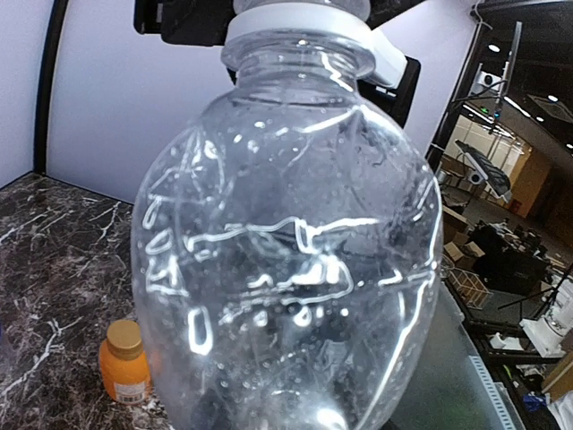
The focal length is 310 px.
Distance, the spot at x=89, y=119 to the spot at x=456, y=90? Report lengths in centimeters. Just the number. 91.9
How far is the spot at x=290, y=78 from me, looking through this camera? Report lengths in centimeters. Just the number. 6.9
Looking at this photo, what's the depth of the spot at x=137, y=343? Report lengths in centimeters. Just the number. 26.1
